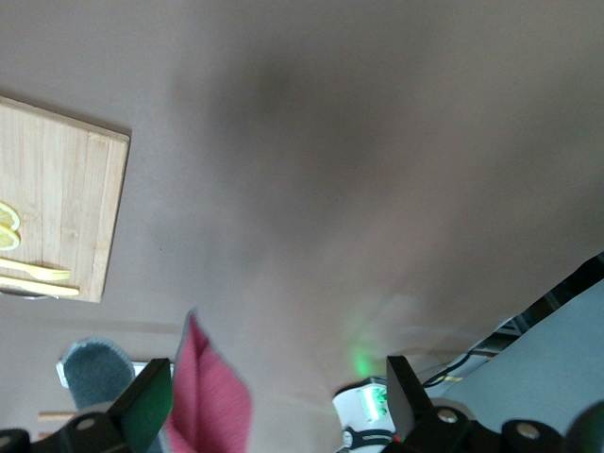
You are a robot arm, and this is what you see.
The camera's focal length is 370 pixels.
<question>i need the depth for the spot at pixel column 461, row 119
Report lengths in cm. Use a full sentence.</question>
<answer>The camera sees the spot at pixel column 461, row 119 at a depth of 47.0 cm.</answer>
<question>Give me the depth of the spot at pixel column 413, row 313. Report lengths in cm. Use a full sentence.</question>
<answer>The range from the camera to the spot at pixel column 413, row 313 is 77.1 cm.</answer>
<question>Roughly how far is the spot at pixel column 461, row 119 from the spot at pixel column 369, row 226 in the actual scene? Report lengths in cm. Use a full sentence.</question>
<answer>The distance of the spot at pixel column 461, row 119 from the spot at pixel column 369, row 226 is about 20.3 cm.</answer>
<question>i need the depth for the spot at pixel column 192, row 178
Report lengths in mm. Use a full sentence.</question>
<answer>The camera sees the spot at pixel column 192, row 178 at a depth of 489 mm.</answer>
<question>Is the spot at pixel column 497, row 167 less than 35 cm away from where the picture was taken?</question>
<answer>No</answer>
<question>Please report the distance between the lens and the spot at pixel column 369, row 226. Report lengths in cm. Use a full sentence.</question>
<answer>From the lens, the spot at pixel column 369, row 226 is about 58.1 cm away.</answer>
